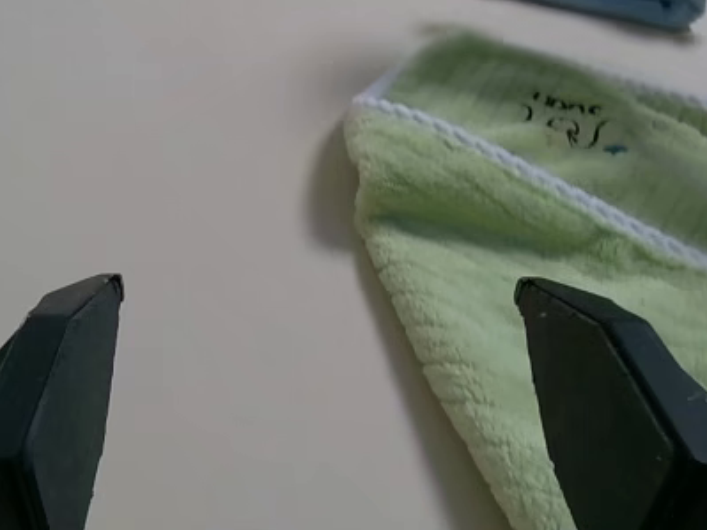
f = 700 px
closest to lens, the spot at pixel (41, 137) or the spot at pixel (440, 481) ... The spot at pixel (440, 481).
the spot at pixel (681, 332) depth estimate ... 28.1 cm.
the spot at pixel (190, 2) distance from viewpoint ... 42.0 cm.
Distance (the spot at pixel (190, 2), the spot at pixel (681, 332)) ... 32.3 cm.
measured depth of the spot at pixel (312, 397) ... 23.5 cm.
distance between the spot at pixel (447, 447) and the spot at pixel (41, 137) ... 22.7 cm.
